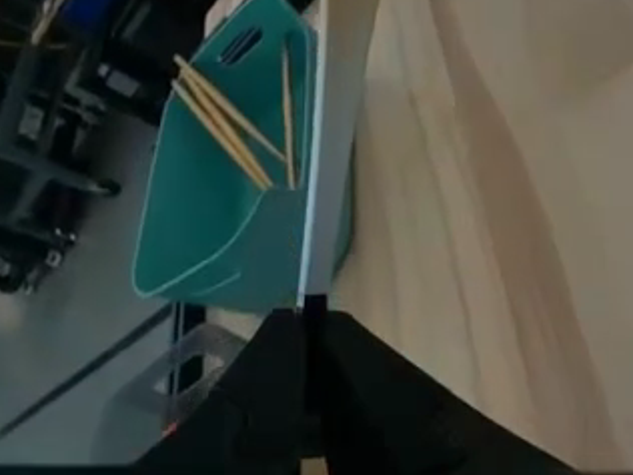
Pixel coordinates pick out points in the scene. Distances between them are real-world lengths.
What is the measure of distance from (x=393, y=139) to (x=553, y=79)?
0.104m

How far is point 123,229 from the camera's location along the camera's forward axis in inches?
127.32

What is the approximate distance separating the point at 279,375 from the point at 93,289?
338.0cm

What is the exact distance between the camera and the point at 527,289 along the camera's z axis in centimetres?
28.7

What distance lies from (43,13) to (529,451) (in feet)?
10.700

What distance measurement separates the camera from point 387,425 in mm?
69

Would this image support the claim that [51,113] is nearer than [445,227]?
No

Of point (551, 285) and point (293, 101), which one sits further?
point (293, 101)

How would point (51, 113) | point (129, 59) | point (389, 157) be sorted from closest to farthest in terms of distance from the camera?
point (389, 157) → point (129, 59) → point (51, 113)

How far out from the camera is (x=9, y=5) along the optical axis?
361.0 centimetres

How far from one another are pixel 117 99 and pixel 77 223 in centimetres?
121.7

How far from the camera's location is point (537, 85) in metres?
0.327

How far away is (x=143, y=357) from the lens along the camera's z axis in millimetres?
2515

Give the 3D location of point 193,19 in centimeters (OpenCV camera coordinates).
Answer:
(-52.3, -91.9, 269.3)

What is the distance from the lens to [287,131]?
0.427 metres

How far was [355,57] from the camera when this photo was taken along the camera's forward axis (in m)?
0.083

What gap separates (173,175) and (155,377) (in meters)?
0.165

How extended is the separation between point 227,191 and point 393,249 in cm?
18.1

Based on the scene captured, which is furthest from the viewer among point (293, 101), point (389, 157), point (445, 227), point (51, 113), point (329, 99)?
point (51, 113)

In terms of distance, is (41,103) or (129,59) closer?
(129,59)

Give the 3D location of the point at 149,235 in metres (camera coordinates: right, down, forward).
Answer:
(-0.116, -0.001, 0.441)

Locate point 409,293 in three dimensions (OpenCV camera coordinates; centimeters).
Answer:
(4.7, 2.9, 34.1)

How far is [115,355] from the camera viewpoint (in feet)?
8.959
